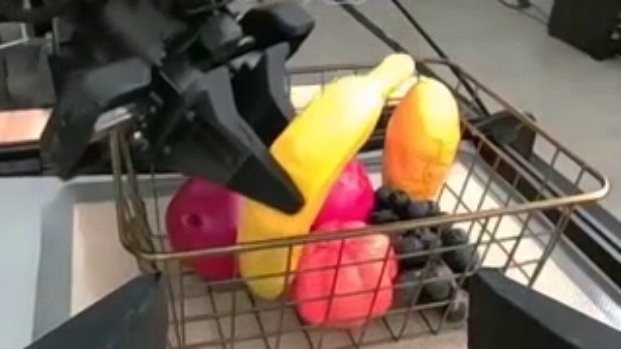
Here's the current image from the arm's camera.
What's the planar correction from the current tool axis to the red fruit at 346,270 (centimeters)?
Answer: The in-plane displacement from the gripper axis to the red fruit at 346,270 amounts to 3.5 centimeters to the right and 12.5 centimeters down.
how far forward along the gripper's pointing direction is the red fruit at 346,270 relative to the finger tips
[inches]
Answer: The red fruit at 346,270 lies ahead of the gripper tips, along the gripper axis, by 10.0 inches.
